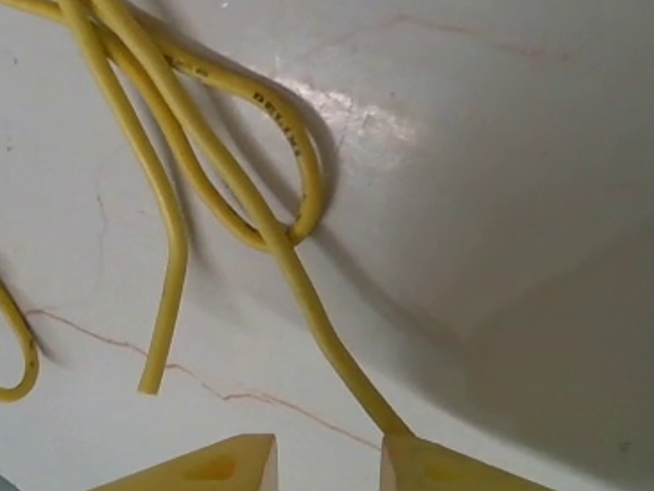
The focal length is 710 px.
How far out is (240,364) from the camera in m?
0.119

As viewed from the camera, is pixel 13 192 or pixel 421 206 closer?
pixel 421 206

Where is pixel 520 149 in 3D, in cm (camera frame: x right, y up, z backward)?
(2.2, 1.1, -8.1)

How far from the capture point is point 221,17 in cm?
9.1

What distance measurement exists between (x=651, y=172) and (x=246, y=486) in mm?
55

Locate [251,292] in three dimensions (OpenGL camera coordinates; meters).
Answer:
(-0.012, -0.007, -0.110)

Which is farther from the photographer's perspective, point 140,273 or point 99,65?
point 140,273

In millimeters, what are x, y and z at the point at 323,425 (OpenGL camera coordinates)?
(-1, -29, -116)

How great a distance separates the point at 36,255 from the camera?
0.132m

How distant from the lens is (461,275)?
0.300 feet

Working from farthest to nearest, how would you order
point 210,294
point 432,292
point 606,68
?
point 210,294 → point 432,292 → point 606,68

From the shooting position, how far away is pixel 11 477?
6.97 inches

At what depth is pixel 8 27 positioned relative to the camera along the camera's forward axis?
0.360 feet

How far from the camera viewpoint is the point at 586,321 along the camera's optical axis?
8.6cm

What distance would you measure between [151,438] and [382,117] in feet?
0.285

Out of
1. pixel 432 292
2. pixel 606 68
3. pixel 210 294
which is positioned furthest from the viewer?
pixel 210 294

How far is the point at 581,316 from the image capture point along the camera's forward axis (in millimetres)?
86

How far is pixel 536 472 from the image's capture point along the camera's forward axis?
10.0 cm

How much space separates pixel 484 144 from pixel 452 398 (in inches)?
1.52

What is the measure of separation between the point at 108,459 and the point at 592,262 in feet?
0.371

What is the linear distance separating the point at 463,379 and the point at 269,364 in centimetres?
3.3

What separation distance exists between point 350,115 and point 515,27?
0.91 inches

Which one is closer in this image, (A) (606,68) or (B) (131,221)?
(A) (606,68)
